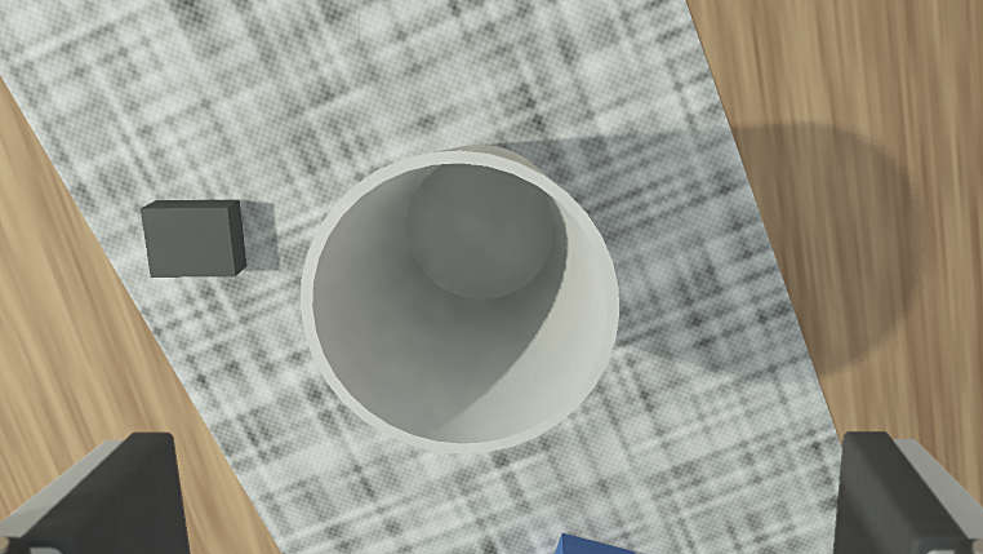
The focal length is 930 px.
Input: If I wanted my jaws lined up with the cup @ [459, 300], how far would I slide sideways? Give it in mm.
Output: Roughly 29 mm to the left for the cup @ [459, 300].
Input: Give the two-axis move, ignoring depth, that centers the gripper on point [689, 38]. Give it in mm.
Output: Correction is 48 mm to the right and 64 mm up.
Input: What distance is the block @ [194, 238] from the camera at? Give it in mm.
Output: It's 309 mm away.
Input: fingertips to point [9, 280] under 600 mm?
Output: yes
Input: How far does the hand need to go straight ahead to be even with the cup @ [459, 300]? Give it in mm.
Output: About 185 mm.
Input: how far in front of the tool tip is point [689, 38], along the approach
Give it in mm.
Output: 193 mm forward.
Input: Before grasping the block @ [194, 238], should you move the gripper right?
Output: no
